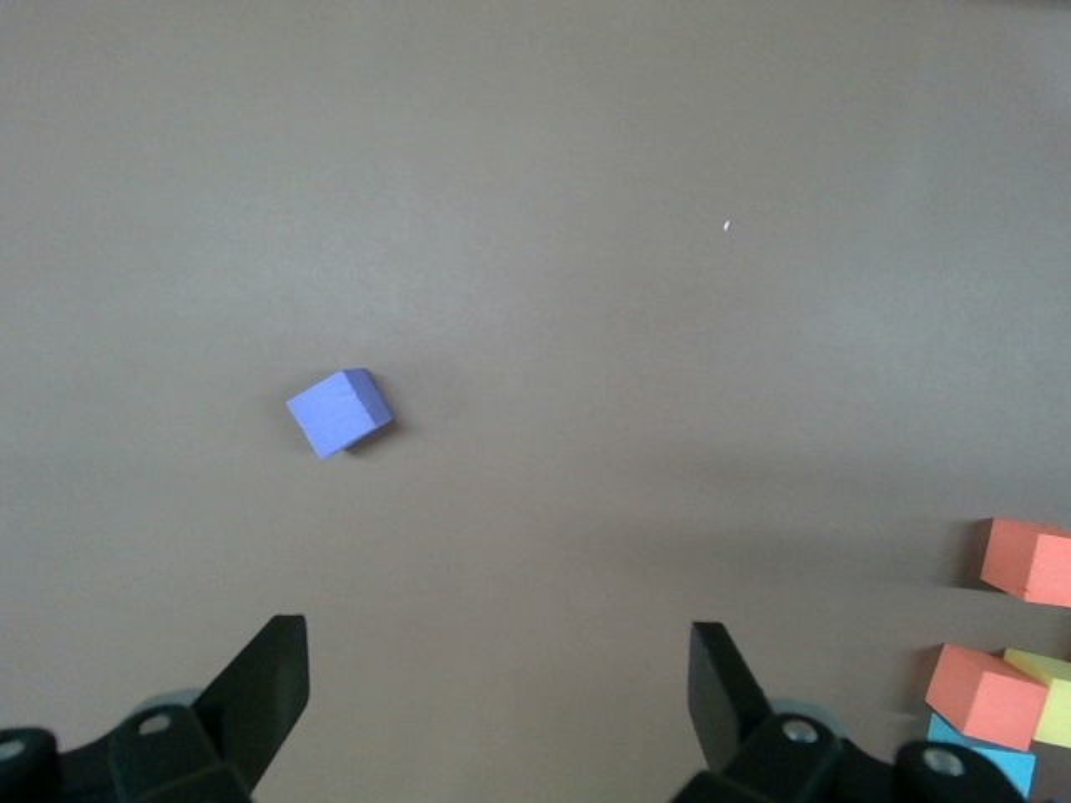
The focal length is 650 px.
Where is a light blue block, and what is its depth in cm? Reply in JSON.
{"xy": [340, 410], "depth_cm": 57.3}
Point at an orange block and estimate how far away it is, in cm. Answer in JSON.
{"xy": [994, 703], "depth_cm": 57.1}
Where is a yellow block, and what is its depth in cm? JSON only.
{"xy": [1046, 670], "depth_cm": 59.4}
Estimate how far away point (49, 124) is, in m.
0.615
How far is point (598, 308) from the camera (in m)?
0.614
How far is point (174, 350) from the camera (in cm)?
63.0
